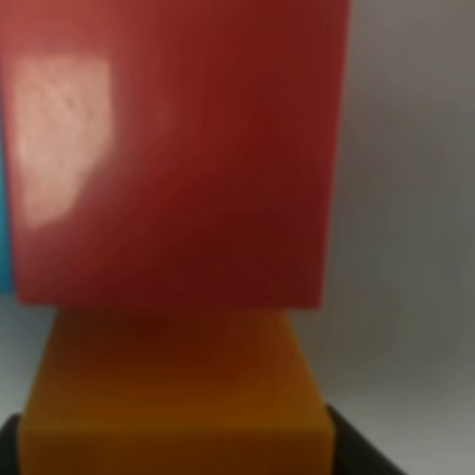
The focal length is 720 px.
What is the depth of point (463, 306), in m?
0.142
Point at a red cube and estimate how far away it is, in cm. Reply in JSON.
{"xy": [167, 143], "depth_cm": 9.0}
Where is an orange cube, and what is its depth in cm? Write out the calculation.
Position in the image: (173, 441)
Endpoints: (20, 428), (332, 428)
Size in the image = 332 - 20 = 312 px
Physical size: about 4.5 cm
Depth = focal length * physical size / size in the image = 720 * 4.5 / 312 = 10.4 cm
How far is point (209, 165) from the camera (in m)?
0.090
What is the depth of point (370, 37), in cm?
12.6
